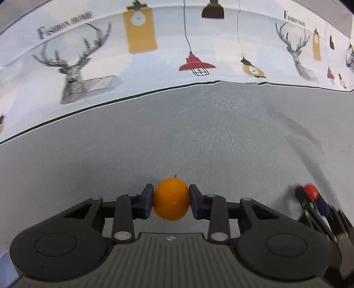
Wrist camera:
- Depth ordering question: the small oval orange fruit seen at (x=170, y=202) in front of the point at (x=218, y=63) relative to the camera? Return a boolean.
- true
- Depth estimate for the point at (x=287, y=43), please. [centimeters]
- approx. 32.4 centimeters
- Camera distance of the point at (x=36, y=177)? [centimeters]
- approx. 18.1 centimeters
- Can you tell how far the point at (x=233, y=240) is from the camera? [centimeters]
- approx. 5.7 centimeters
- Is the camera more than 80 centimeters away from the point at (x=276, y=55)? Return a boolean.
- false
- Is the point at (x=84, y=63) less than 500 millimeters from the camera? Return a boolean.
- true
